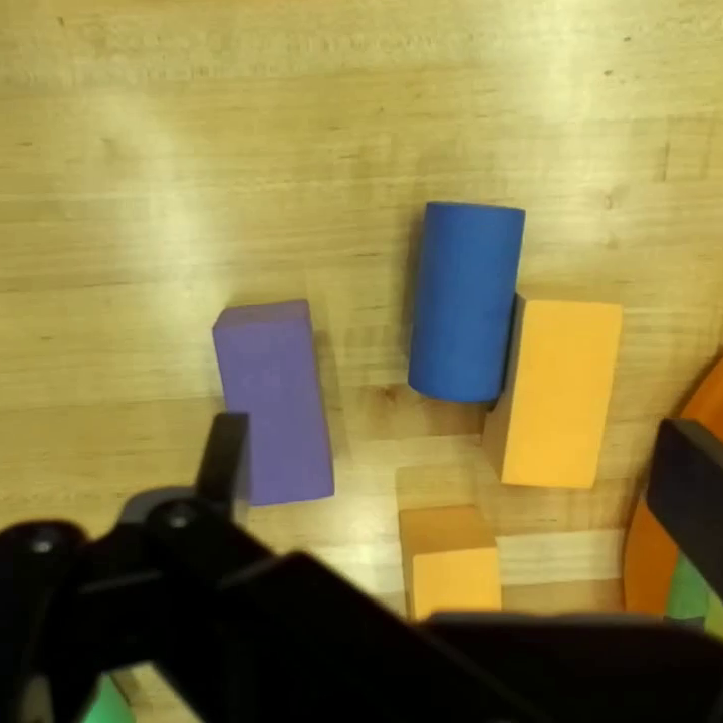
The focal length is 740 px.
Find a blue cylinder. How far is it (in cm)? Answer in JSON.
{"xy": [472, 234], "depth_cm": 27.1}
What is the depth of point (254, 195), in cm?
30.3
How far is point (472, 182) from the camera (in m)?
0.30
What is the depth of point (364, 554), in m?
0.35
